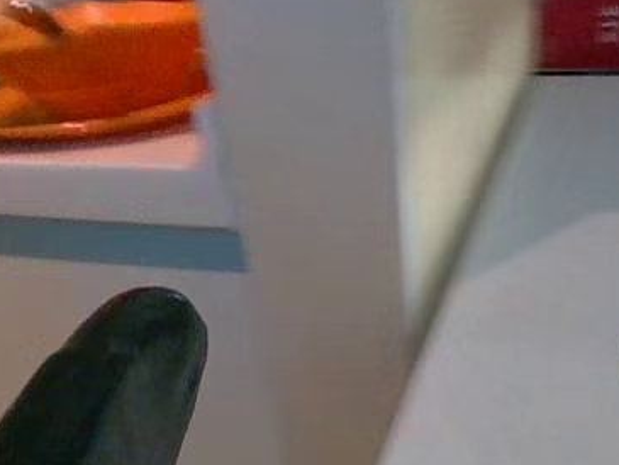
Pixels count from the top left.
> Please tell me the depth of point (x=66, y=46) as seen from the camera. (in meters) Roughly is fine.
0.42 m.
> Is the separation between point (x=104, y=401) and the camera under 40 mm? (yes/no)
No.
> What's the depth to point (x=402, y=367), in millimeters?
366 mm.
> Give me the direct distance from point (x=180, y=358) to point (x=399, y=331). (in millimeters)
272 mm.
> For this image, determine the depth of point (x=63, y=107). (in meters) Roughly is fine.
0.46 m.
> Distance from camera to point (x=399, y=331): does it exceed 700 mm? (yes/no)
No.
